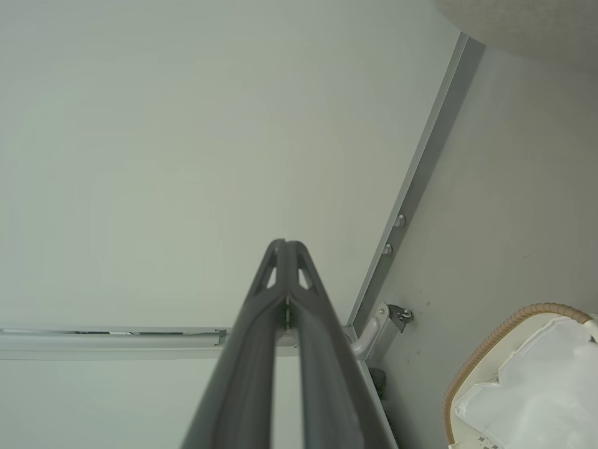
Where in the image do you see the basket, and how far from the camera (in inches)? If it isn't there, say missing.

(501,337), 15.6 inches

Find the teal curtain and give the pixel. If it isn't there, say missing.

missing

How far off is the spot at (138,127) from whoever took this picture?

22.4 inches

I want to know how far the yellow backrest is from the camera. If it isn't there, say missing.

missing

